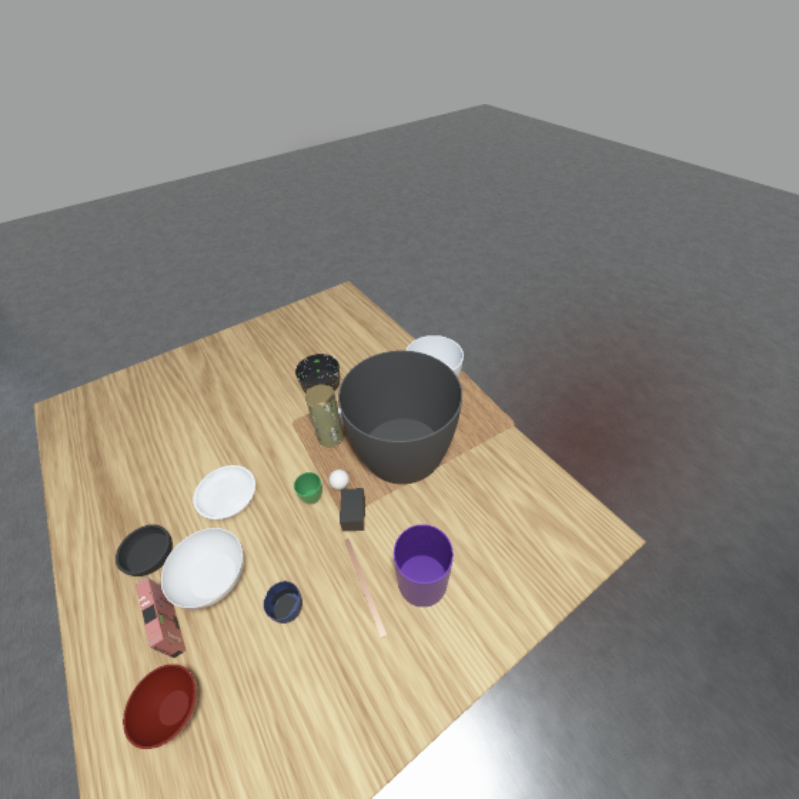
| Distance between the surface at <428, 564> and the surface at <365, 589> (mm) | 106 |
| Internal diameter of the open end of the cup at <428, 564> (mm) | 78 |
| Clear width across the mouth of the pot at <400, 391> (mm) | 202 |
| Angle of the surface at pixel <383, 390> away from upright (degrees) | 9 |
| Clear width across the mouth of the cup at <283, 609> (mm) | 51 |
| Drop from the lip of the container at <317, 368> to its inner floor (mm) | 44 |
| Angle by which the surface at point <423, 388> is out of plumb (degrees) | 9 |
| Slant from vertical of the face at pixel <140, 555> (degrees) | 90 |
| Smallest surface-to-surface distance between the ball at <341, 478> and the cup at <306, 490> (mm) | 15 |
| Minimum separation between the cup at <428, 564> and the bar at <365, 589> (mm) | 42 |
